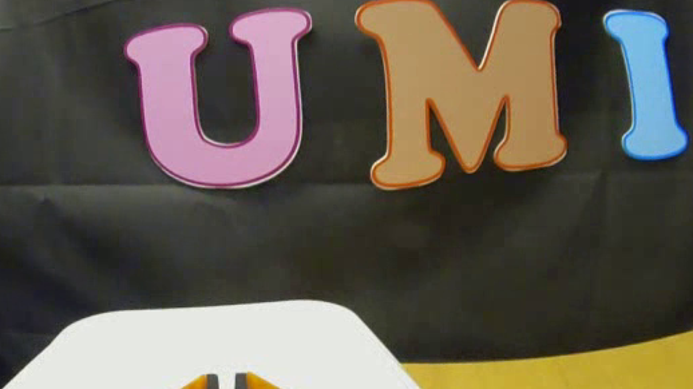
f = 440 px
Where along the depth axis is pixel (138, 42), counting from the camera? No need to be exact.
About 592 millimeters
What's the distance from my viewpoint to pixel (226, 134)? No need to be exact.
About 617 millimeters
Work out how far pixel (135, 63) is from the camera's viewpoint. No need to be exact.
About 601 millimeters
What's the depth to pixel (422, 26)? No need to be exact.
About 567 millimeters
